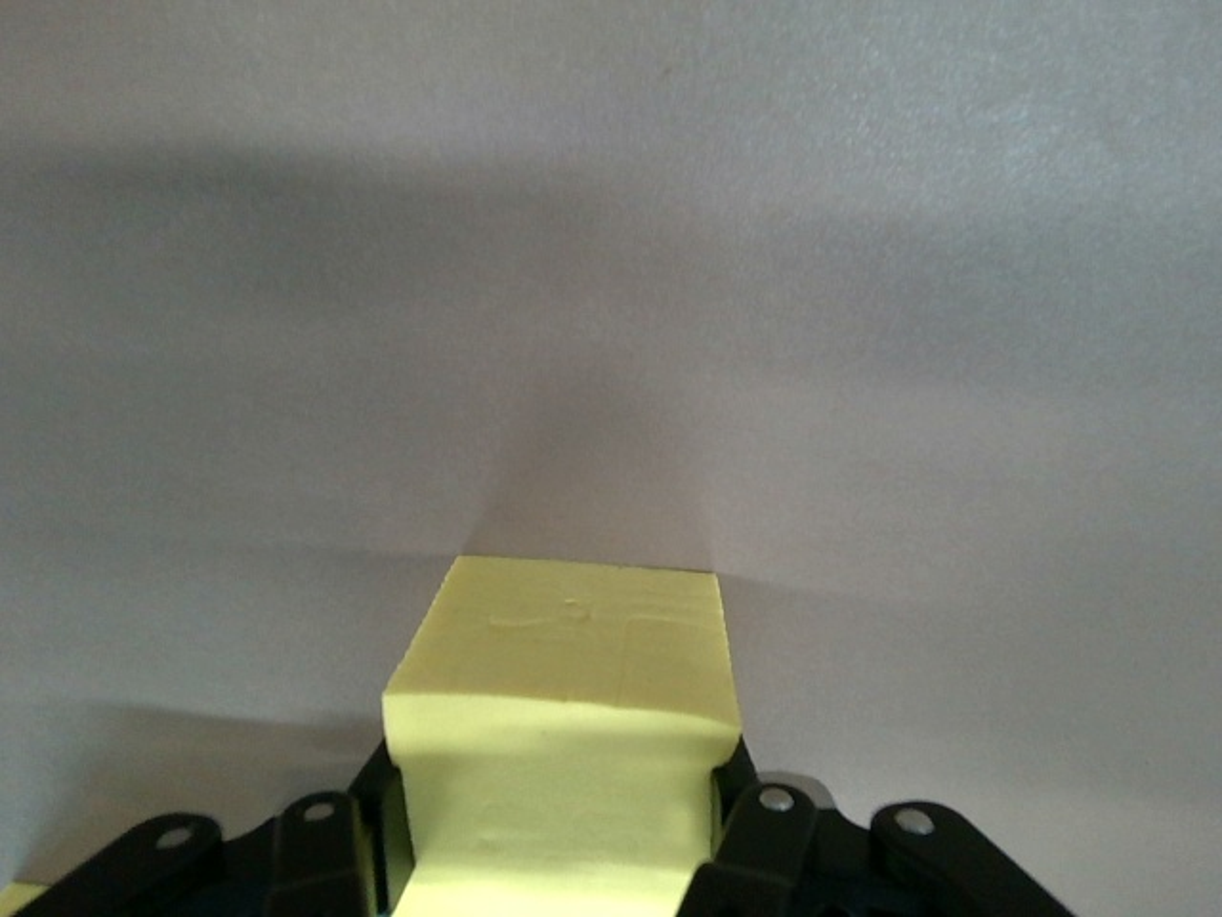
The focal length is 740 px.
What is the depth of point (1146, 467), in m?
0.163
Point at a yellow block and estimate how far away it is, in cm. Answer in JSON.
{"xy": [562, 707], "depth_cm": 12.5}
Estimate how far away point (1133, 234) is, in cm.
14.5
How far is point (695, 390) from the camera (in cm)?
15.9
